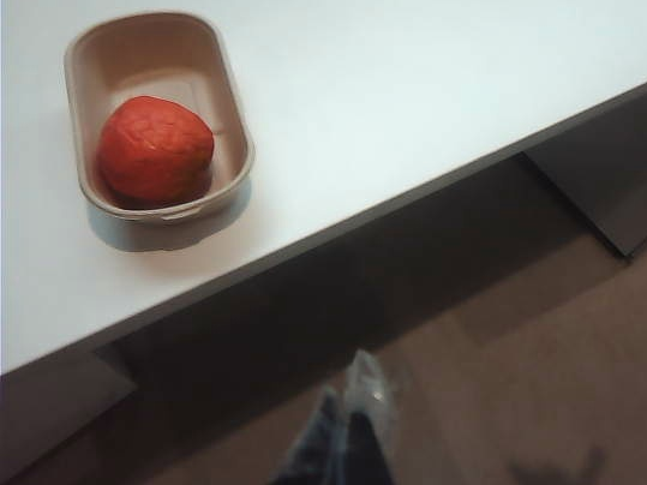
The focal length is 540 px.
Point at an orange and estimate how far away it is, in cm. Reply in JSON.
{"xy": [156, 144], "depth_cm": 35.3}
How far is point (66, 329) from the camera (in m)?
0.354
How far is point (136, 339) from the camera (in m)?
1.070
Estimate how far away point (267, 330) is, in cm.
110.6
